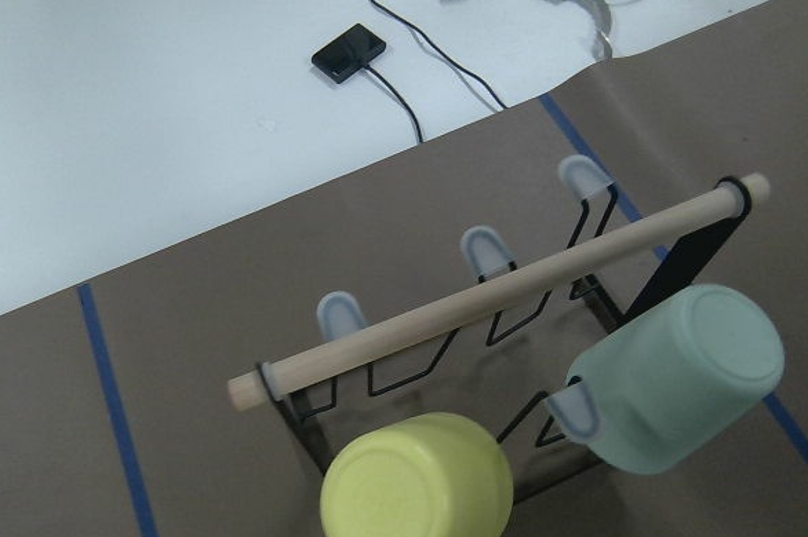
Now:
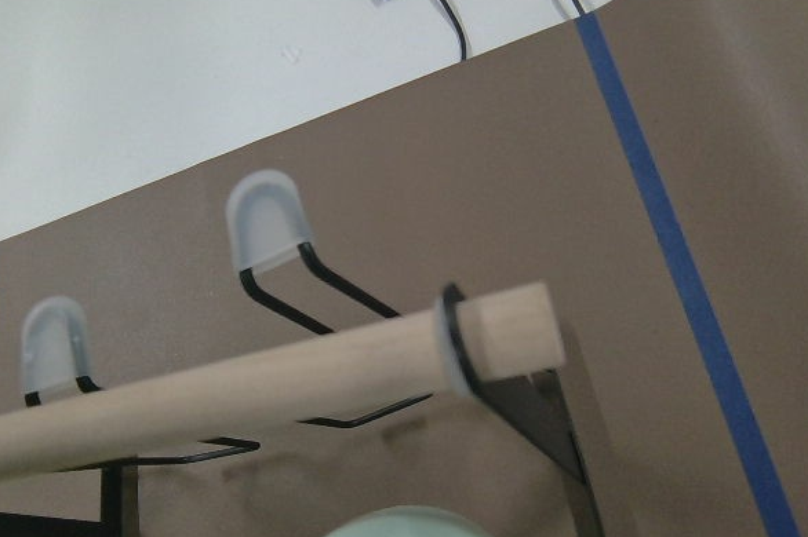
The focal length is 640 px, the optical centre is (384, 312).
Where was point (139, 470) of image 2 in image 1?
[320, 418]
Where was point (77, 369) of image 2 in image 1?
[507, 255]
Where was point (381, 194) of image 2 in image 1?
[446, 207]
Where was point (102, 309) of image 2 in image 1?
[232, 314]
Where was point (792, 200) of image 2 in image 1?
[686, 188]
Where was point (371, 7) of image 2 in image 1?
[329, 90]
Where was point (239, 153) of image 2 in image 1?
[319, 189]
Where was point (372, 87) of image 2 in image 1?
[349, 148]
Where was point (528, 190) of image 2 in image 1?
[544, 195]
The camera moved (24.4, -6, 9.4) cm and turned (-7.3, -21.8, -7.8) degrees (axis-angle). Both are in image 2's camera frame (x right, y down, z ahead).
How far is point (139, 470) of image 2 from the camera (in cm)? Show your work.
Match in image 1: (320, 418)
Lens distortion: small
Corrected for the turn = (320, 418) rotated by (7.3, 21.8, 7.8) degrees = (559, 344)
Parallax in x = 559 - 139 = 420 px
Pixels from centre = 559 - 384 = 175 px
Depth = (focal length × move right - pixels from centre × move ahead) / parallax = (640 × 24.4 - 175 × 9.4) / 420 = (15616 - 1645) / 420 = 13971 / 420 = 33.3 cm
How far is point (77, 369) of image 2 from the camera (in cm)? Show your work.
Match in image 1: (507, 255)
Lens distortion: small
Corrected for the turn = (507, 255) rotated by (7.3, 21.8, 7.8) degrees = (815, 193)
Parallax in x = 815 - 77 = 738 px
Pixels from centre = 815 - 384 = 431 px
Depth = (focal length × move right - pixels from centre × move ahead) / parallax = (640 × 24.4 - 431 × 9.4) / 738 = (15616 - 4051.4) / 738 = 11564.6 / 738 = 15.7 cm
